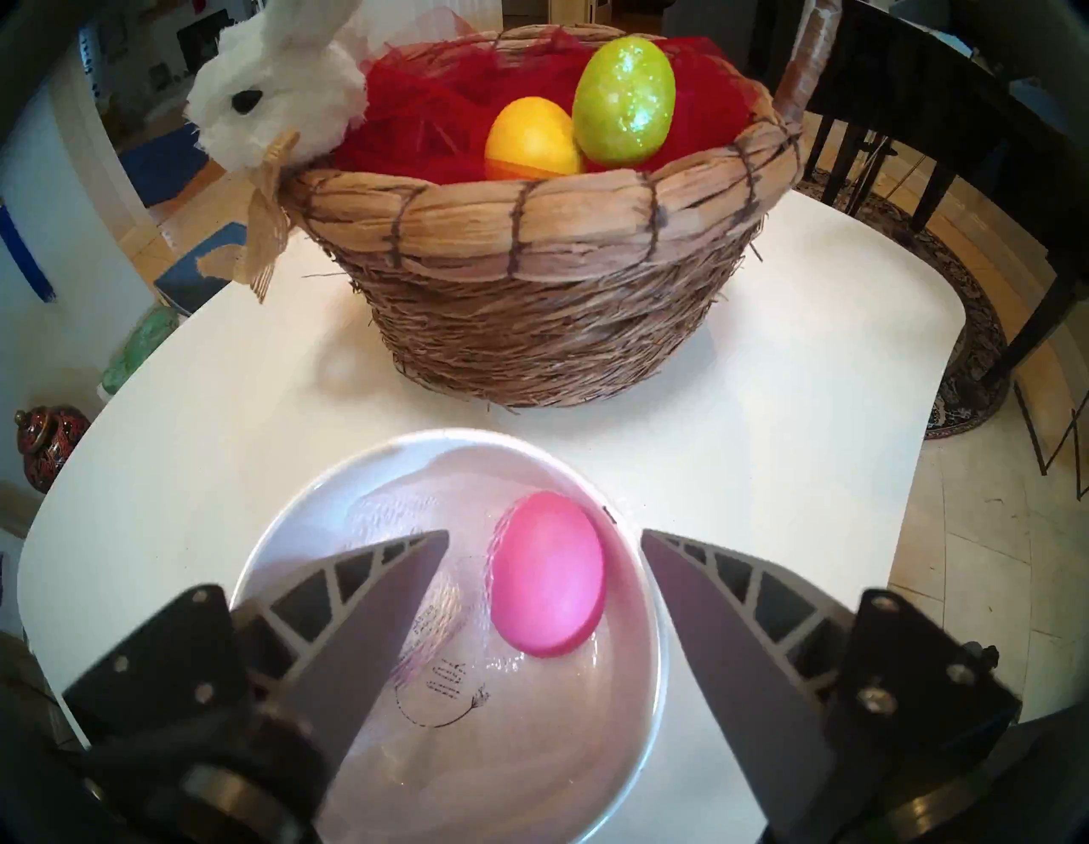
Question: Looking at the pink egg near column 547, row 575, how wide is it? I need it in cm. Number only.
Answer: 3.7

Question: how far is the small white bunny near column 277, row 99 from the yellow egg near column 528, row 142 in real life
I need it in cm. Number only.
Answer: 8.3

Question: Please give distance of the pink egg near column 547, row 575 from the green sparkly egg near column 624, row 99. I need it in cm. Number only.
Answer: 15.1

